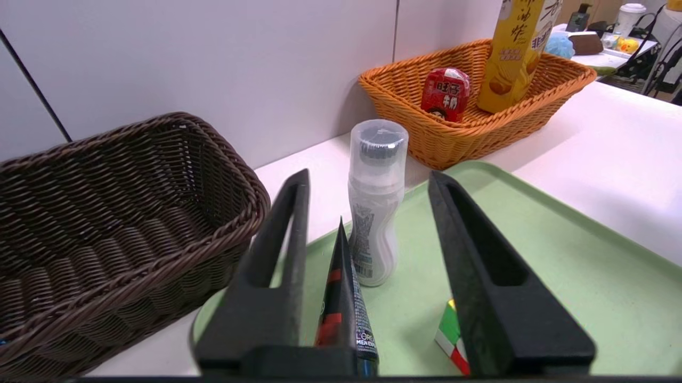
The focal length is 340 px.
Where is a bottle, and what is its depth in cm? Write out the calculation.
Position in the image: (380, 137)
Edges: (349, 200), (399, 204)
Size in the image = √((399 − 349)² + (204 − 200)²) = 50 px
Physical size ≈ 3.7 cm
Distance = focal length × physical size / size in the image = 340 × 3.7 / 50 = 25.2 cm
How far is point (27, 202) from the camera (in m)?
0.306
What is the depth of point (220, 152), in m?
0.306
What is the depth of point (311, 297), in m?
0.304
